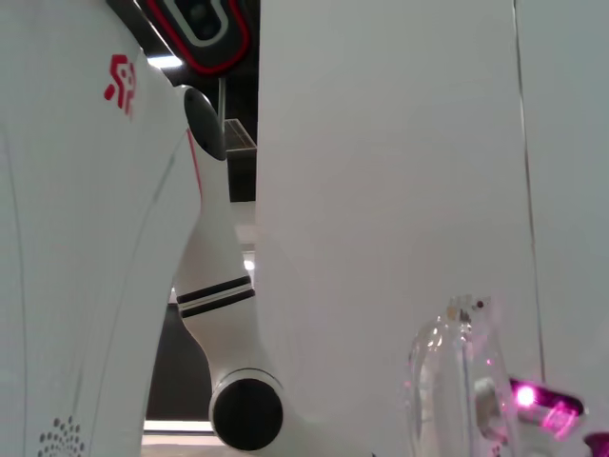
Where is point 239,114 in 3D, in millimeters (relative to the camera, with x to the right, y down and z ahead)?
(-592, -955, 4776)

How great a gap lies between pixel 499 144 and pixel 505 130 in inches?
0.87

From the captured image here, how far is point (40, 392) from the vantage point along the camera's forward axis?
0.765 ft

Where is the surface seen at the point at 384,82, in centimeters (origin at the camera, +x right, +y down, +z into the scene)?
(11.4, -22.7, 89.0)

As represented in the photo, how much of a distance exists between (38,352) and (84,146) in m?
0.090

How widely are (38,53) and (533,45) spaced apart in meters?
0.793

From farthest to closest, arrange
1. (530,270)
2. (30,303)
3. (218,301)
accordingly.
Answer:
1. (530,270)
2. (218,301)
3. (30,303)

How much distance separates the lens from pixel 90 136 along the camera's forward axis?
0.856 feet

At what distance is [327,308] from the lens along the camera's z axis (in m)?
0.834

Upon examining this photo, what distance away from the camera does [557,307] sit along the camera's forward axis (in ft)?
2.562

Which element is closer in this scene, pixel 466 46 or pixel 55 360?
pixel 55 360

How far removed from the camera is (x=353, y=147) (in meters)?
0.877

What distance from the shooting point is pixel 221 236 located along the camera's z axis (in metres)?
0.508

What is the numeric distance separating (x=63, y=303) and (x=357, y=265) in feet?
2.026

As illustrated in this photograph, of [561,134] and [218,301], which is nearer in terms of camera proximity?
[218,301]

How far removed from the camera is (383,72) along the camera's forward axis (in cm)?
89.3

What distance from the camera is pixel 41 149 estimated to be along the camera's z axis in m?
0.228
